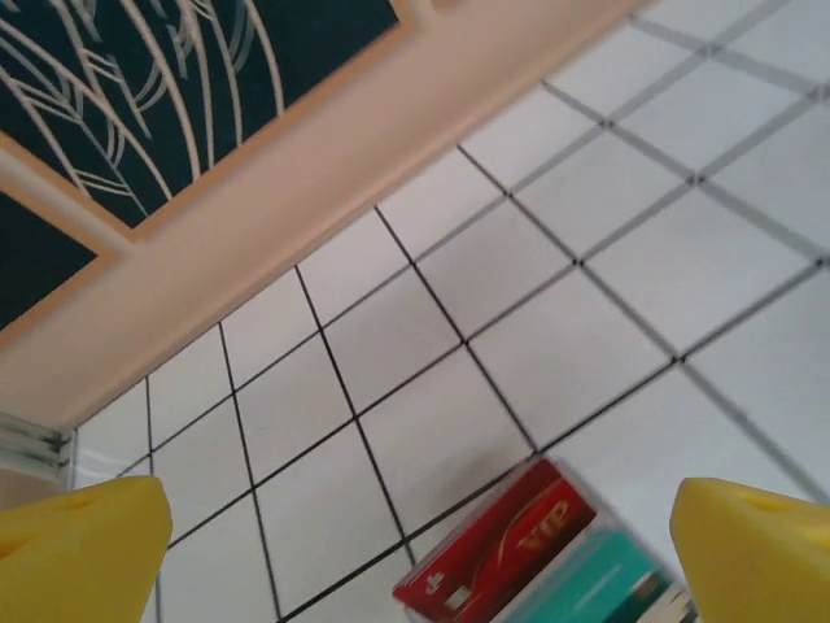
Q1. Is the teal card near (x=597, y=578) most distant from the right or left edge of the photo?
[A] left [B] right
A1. A

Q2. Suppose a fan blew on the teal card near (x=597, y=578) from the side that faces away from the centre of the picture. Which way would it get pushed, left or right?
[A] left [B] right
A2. A

